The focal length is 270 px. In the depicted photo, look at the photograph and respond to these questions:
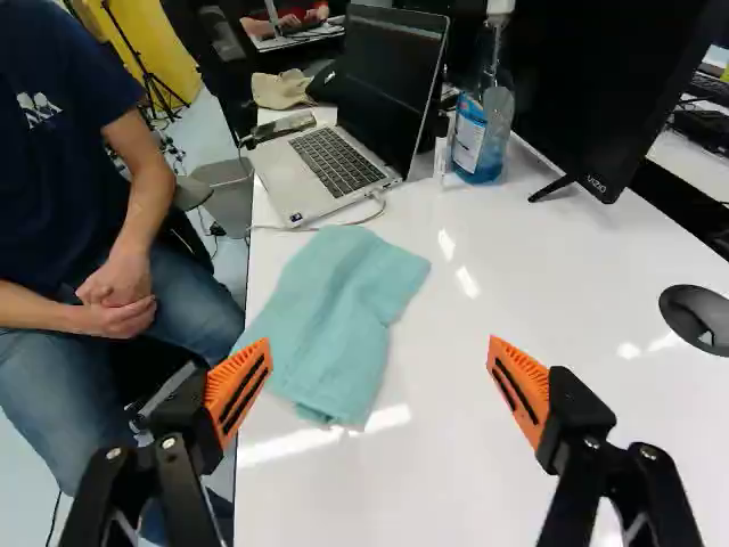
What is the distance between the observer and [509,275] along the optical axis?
1.124ft

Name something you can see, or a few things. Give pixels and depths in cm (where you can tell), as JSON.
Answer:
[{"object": "glossy tabletop", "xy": [477, 456], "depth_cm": 22.8}, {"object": "open laptop", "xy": [330, 158], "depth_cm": 54.9}, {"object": "black round disc", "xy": [696, 318]}, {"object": "monitor", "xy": [605, 92], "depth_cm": 30.7}, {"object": "pale green towel", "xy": [342, 311], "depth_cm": 32.2}, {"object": "blue spray bottle", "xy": [484, 132], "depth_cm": 39.9}]

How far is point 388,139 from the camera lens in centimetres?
50.1

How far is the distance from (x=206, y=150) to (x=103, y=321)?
2.623 meters

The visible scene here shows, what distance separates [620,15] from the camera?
26.3cm

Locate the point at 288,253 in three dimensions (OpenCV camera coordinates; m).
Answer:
(-0.132, -0.047, 0.412)

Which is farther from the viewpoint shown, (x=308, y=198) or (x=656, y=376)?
(x=308, y=198)

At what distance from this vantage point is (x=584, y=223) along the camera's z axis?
1.263ft

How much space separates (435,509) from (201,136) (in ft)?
11.692

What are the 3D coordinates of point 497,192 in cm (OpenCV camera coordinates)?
(20.1, -15.3, 45.0)

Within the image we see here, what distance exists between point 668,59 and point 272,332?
48.0 centimetres

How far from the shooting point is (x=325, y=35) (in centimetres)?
154.1

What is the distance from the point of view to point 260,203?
49.7 cm

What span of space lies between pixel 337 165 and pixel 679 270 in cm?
53.3

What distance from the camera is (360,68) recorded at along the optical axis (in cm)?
52.9

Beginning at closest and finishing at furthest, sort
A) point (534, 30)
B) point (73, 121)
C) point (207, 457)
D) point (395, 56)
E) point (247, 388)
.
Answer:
point (207, 457) → point (247, 388) → point (534, 30) → point (395, 56) → point (73, 121)

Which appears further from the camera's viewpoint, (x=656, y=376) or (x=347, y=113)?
(x=347, y=113)

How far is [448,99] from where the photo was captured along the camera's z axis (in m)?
0.656
